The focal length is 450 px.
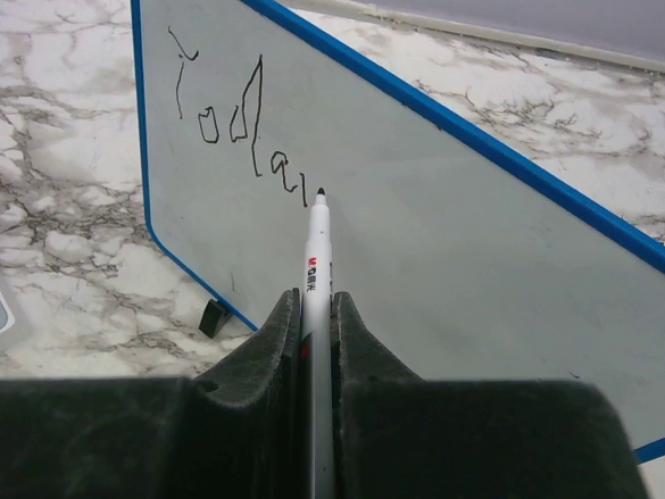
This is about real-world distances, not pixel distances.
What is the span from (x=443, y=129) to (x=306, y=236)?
0.097m

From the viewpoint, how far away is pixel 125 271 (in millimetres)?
346

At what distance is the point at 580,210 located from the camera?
0.139 meters

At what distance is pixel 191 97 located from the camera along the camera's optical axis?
22.3 cm

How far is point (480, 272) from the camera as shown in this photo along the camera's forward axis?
174 mm

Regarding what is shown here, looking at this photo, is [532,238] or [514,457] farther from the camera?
[532,238]

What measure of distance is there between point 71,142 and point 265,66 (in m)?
0.295

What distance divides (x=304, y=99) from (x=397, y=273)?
0.279ft

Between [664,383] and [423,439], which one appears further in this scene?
[664,383]

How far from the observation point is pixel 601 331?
155 millimetres

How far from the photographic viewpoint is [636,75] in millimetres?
500

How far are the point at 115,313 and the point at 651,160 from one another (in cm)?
51.5

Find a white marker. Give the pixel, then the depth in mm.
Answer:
[317, 259], 154 mm

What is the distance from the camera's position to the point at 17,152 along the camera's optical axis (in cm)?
38.7

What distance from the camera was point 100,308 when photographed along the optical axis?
331 mm

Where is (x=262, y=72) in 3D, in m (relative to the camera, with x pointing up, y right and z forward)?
(0.075, -0.030, 0.187)

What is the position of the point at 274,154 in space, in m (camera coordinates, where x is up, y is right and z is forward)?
(0.045, -0.027, 0.209)

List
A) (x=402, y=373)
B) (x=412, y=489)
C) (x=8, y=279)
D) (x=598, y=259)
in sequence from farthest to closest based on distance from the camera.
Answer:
(x=8, y=279) > (x=598, y=259) > (x=402, y=373) > (x=412, y=489)
